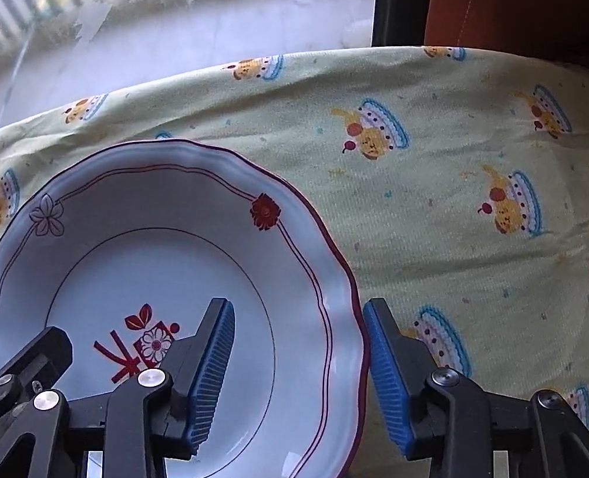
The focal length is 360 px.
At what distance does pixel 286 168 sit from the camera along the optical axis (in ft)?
0.567

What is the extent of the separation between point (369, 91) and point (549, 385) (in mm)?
177

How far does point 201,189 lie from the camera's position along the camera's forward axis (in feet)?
0.457

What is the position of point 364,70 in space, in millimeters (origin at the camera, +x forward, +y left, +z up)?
(190, -41, 97)

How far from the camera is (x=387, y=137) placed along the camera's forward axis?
0.578 feet

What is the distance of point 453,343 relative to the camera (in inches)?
5.38

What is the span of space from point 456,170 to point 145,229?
0.486 ft

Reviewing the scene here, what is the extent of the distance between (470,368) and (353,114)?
0.138m

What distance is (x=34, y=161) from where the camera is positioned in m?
0.185

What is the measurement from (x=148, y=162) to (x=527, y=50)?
26.0cm

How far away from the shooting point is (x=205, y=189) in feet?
0.455

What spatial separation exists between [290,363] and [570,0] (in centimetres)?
27.2

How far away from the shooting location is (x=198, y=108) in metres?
0.190

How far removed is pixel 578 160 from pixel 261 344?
7.84 inches

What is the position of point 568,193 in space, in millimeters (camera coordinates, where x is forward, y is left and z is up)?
(154, -149, 22)

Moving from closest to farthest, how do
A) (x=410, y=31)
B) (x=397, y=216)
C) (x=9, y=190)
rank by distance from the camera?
(x=397, y=216)
(x=9, y=190)
(x=410, y=31)

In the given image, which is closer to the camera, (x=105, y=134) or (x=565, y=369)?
(x=565, y=369)

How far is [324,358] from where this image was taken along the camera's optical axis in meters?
0.112

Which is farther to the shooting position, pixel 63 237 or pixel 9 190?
pixel 9 190

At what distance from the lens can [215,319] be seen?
0.107 metres

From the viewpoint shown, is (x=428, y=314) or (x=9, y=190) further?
(x=9, y=190)

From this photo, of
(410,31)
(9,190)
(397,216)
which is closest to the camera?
(397,216)

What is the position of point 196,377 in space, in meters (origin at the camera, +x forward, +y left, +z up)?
(0.081, 0.024, -0.034)
